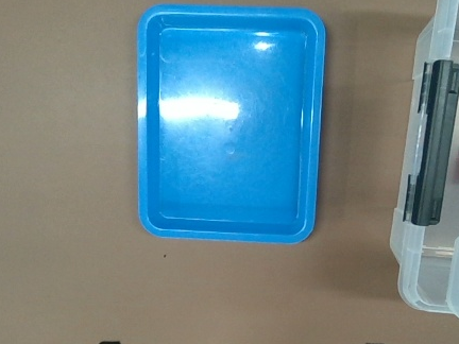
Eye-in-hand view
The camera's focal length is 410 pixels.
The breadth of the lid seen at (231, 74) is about 26.1cm.
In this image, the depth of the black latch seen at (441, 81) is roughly 43.2cm.
